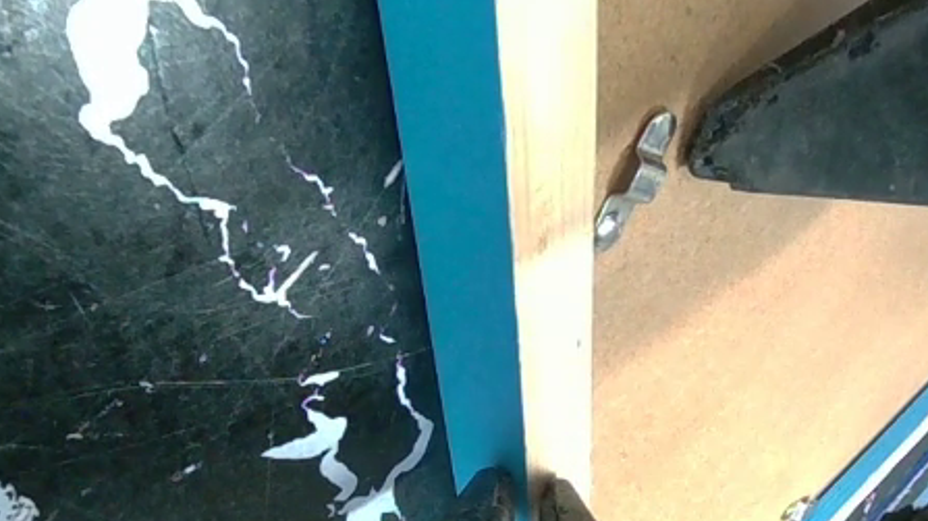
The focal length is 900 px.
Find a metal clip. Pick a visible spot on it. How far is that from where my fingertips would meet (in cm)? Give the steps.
Where the fingertips would meet: at (521, 485), depth ≈ 14.9 cm
Metal clip: at (659, 131), depth ≈ 13.2 cm
Ahead = object depth - fingertip depth = 13.2 - 14.9 = -1.7 cm
Right of the fingertips ≈ 2.1 cm
Down from the fingertips ≈ -5.4 cm
Total distance = √(ahead² + right² + down²) = √((-1.7)² + 2.1² + (-5.4)²) = 6.0 cm
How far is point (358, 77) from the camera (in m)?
0.103
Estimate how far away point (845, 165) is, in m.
0.143
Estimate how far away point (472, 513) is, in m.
0.120
